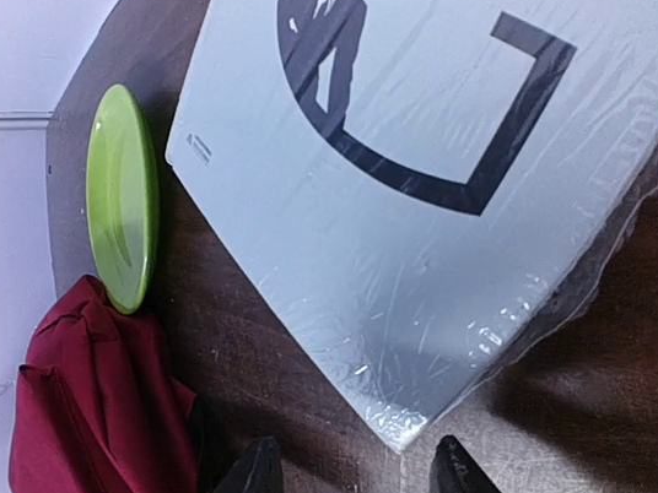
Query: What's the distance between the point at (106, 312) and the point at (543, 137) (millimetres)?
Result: 250 mm
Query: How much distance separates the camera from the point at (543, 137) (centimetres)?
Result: Depth: 6.6 cm.
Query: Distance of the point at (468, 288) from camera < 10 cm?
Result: Yes
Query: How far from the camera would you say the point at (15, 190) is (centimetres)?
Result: Its depth is about 65.0 cm.
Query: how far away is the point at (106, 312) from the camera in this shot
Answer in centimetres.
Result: 23.2 cm.
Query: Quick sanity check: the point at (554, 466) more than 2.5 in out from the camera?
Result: Yes
